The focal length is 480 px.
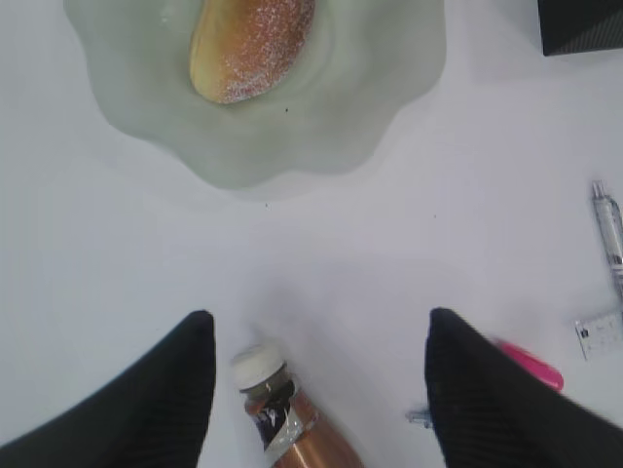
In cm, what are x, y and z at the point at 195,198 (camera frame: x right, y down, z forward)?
(-7.9, -1.3, 32.5)

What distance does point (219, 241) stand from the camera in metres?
0.327

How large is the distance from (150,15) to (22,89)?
0.099 meters

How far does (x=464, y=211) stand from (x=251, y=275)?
0.508 feet

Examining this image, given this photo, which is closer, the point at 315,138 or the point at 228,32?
the point at 228,32

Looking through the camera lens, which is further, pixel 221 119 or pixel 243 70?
pixel 221 119

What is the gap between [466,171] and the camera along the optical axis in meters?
0.335

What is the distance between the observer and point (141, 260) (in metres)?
0.324

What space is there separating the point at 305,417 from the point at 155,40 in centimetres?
25.4

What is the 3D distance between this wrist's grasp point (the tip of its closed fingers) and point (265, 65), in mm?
210

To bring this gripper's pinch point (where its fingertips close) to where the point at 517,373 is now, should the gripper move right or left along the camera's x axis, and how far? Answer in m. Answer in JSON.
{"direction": "right", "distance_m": 0.035}

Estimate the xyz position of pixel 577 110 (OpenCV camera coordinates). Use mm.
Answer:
(186, -75, 339)

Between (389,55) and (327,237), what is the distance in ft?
0.422

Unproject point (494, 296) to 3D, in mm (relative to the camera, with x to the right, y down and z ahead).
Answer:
(128, 55, 337)

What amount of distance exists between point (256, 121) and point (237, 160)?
0.030 metres

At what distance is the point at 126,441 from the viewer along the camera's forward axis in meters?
0.068

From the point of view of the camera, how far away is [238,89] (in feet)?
0.960

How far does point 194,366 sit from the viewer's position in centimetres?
10.1

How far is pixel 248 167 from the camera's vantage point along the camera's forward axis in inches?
12.85

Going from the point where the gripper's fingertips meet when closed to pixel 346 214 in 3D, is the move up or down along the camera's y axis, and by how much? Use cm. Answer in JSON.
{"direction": "up", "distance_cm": 3.5}

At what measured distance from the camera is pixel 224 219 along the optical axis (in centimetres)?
32.7

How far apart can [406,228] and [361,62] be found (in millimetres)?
118

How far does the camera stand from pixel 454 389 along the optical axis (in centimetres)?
9.9

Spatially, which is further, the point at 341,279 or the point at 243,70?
the point at 341,279

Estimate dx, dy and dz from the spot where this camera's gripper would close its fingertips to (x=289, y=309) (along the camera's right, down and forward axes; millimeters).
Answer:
(-18, 31, 209)
